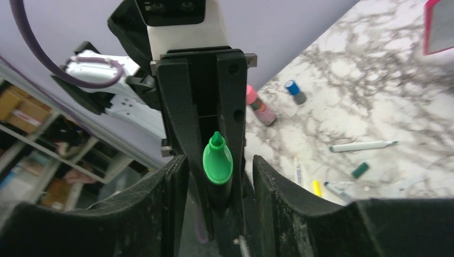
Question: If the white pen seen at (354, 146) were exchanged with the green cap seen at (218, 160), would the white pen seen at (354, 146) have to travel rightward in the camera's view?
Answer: No

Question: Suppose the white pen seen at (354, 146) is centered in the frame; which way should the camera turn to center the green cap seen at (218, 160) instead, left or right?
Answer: Left

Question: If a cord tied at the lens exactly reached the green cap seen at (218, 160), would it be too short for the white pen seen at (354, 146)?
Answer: Yes

